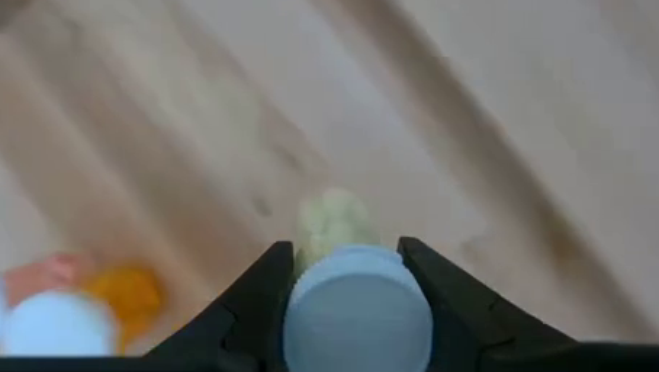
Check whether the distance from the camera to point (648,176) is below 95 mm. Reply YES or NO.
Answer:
NO.
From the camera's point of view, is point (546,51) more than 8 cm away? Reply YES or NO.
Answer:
YES.
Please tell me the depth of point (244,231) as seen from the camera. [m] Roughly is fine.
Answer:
0.23 m.
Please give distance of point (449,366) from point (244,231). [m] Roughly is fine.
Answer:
0.17 m.
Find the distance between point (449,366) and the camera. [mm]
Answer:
73 mm.
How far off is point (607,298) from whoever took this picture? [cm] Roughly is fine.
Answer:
23 cm.
